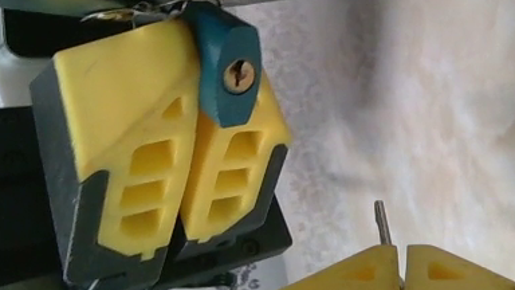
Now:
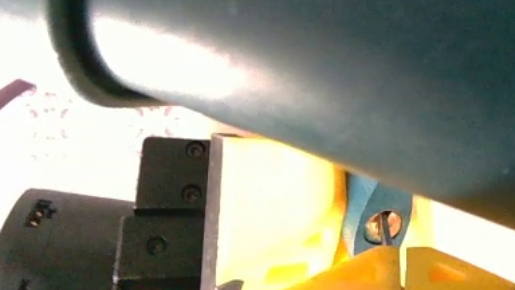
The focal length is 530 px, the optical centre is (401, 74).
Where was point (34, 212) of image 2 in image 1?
out of view
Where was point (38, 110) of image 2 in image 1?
out of view
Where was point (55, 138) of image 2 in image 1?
out of view
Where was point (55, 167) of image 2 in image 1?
out of view
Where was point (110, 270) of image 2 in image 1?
out of view
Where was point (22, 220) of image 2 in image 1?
out of view
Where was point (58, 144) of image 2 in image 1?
out of view
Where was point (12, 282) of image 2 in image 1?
out of view
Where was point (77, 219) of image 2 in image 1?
out of view
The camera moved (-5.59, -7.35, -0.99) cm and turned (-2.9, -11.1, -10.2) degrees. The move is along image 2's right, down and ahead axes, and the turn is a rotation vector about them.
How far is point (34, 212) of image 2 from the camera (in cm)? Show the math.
Same point in image 1: out of view, so can't triangulate
Depth ≈ 21.2 cm
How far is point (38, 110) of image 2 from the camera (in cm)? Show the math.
Same point in image 1: out of view, so can't triangulate
Depth ≈ 70.8 cm
